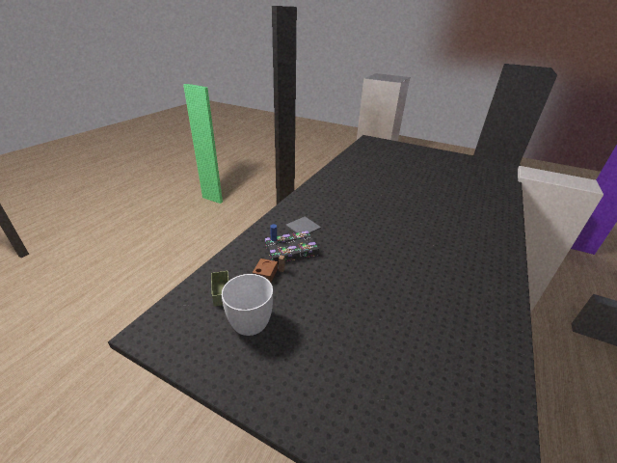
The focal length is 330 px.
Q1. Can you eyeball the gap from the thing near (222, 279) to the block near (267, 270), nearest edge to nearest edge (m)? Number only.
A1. 0.074

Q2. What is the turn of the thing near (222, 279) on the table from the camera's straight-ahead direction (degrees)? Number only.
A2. 17

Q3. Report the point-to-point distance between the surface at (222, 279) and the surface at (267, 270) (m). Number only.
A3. 0.144

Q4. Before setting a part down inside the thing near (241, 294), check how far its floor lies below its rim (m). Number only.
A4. 0.114

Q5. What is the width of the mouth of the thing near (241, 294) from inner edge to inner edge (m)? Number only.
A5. 0.125

